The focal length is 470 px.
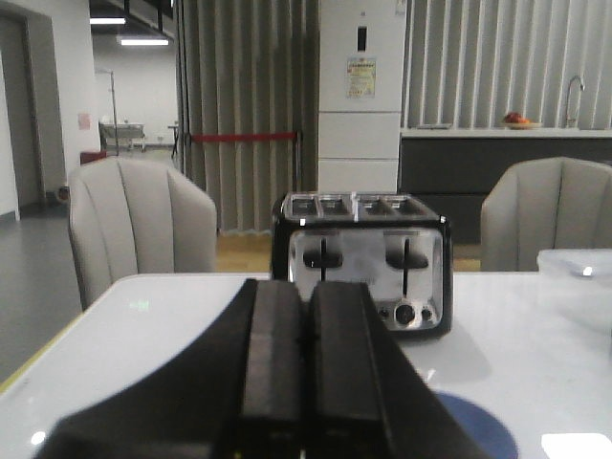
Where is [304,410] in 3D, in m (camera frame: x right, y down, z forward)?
(0.000, 0.032, 0.074)

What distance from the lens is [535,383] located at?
56.6 cm

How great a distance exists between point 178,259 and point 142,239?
0.144 meters

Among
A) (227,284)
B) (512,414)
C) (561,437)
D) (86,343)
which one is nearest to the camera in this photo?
(561,437)

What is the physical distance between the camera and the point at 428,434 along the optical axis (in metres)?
0.068

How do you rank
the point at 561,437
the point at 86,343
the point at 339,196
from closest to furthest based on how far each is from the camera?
the point at 561,437 → the point at 86,343 → the point at 339,196

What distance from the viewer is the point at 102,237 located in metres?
1.468

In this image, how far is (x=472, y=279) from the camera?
912mm

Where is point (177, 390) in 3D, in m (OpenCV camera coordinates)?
(-0.020, 0.028, 0.072)

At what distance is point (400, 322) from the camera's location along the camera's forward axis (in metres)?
0.647

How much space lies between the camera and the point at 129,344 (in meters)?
0.653

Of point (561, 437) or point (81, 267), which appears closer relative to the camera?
point (561, 437)

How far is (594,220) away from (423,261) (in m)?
1.218

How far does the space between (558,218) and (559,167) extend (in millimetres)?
180

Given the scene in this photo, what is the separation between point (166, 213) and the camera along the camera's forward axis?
1609mm

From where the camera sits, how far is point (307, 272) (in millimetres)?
644

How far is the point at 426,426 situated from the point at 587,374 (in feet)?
2.086

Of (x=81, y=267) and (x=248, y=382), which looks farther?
(x=81, y=267)

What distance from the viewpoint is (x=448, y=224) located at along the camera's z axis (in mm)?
639

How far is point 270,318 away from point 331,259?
54.0 centimetres

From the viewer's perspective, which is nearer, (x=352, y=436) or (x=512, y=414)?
(x=352, y=436)

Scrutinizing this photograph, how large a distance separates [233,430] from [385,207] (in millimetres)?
681

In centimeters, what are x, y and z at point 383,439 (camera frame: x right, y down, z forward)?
(1.1, 3.4, 6.9)
